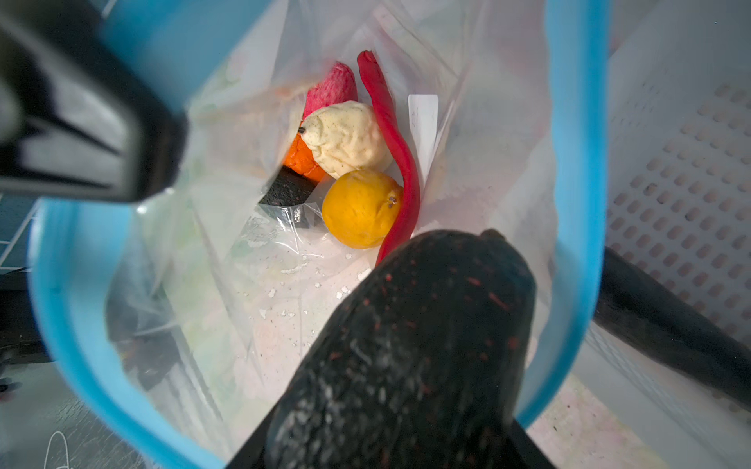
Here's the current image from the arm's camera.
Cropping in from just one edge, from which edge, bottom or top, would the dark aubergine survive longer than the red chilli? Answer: top
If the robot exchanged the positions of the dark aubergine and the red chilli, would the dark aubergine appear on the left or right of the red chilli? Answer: left
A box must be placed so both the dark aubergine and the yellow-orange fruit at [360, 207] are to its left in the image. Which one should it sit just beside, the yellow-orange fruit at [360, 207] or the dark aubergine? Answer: the dark aubergine
